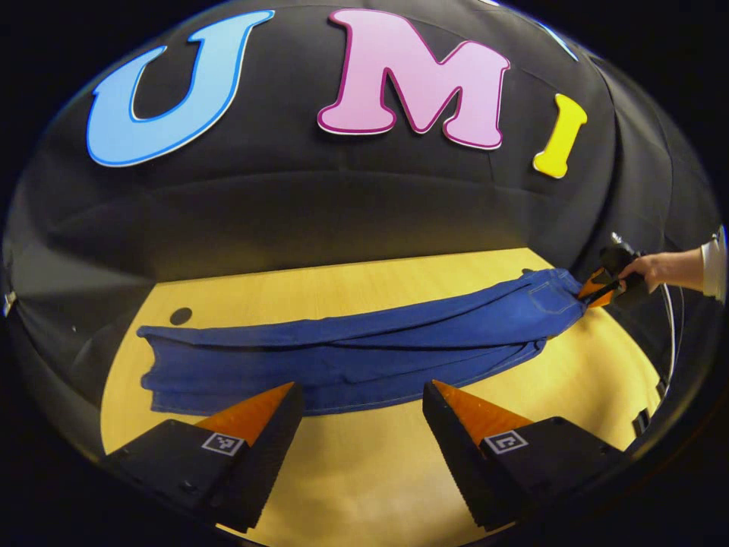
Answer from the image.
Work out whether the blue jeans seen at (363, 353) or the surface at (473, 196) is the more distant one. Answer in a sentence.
Given the blue jeans seen at (363, 353) and the surface at (473, 196), the farther one from the lens is the surface at (473, 196).
